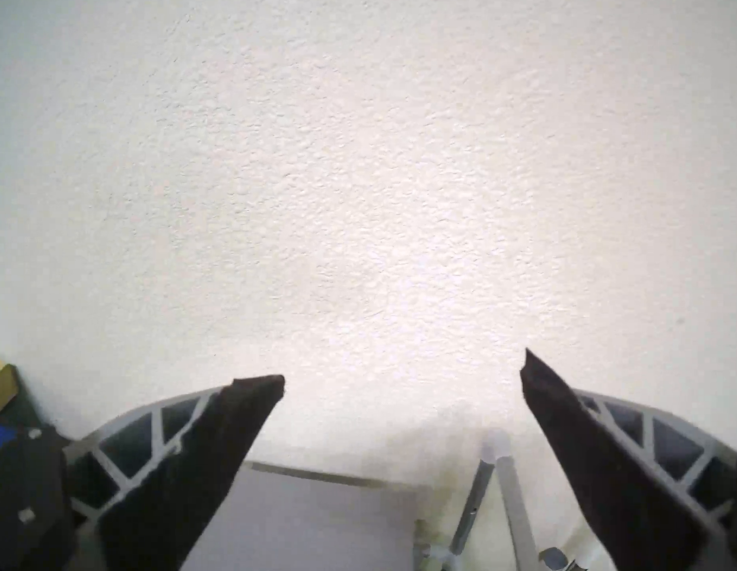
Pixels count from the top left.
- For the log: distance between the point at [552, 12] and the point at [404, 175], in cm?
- 13.1cm.
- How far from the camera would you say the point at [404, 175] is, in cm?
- 24.8cm.
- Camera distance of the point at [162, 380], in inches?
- 13.7in.
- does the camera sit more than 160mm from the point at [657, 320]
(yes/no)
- Yes.
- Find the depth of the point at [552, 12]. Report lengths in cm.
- 19.6cm.
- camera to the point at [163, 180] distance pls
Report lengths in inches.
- 10.5in.
